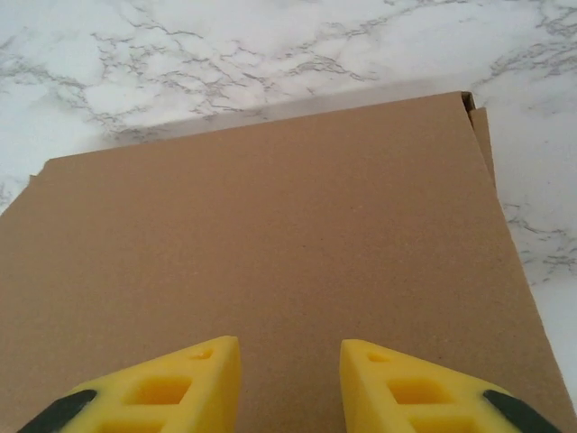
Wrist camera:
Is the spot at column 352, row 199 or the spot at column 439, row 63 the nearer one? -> the spot at column 352, row 199
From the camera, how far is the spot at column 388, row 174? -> about 16.9cm
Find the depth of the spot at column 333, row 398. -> about 12.1cm
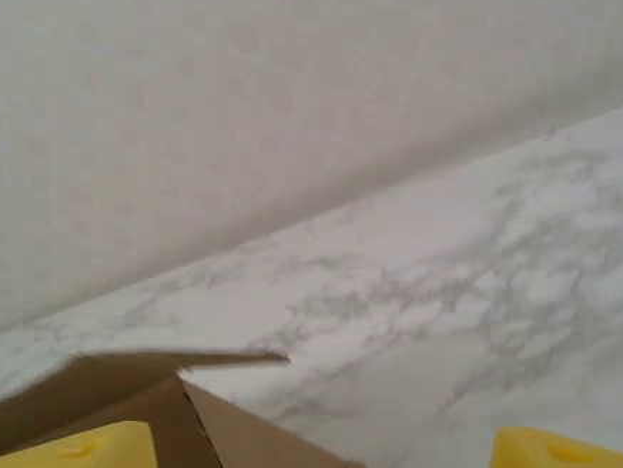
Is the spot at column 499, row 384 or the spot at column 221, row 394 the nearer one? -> the spot at column 499, row 384
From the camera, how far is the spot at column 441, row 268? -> about 44.5cm
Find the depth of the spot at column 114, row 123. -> about 56.8cm
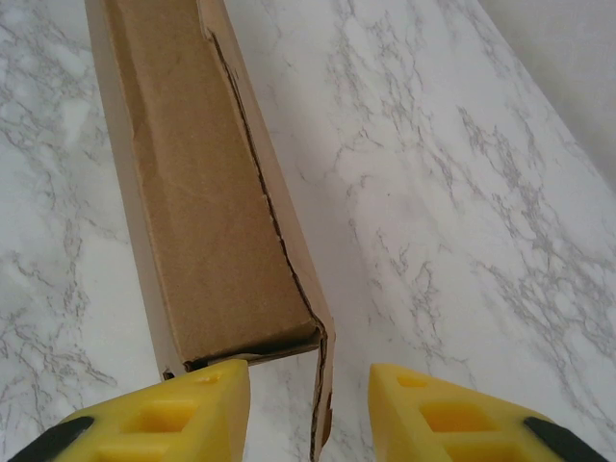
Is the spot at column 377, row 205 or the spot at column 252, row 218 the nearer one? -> the spot at column 252, row 218
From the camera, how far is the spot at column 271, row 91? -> about 36.9cm
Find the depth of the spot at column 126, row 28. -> about 15.6cm
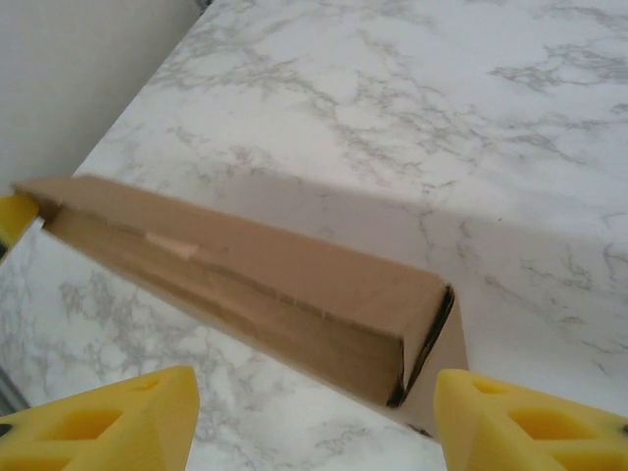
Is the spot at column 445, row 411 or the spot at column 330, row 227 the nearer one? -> the spot at column 445, row 411
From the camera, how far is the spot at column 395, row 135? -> about 40.2cm
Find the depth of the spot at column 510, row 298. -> about 28.7cm
